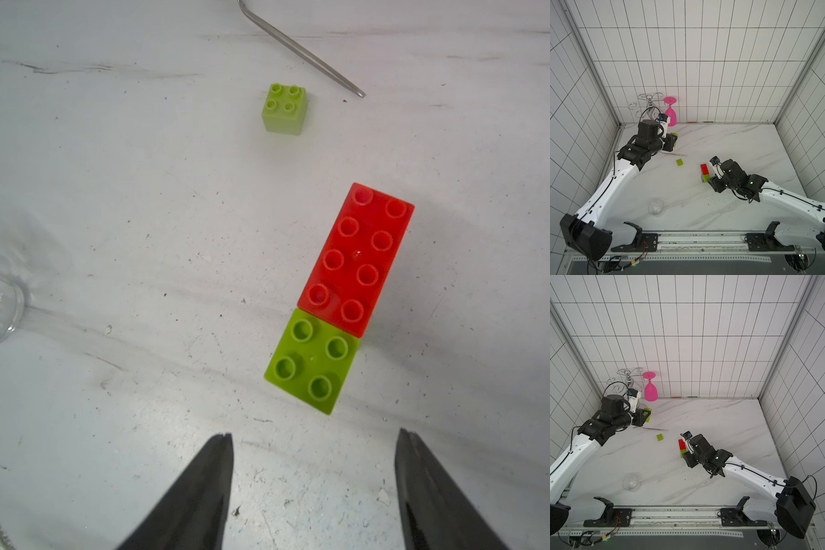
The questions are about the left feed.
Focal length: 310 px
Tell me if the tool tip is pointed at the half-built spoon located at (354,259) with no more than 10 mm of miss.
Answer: no
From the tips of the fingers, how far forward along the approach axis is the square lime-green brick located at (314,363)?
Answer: 3.6 cm
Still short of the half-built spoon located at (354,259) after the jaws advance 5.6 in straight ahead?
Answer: no
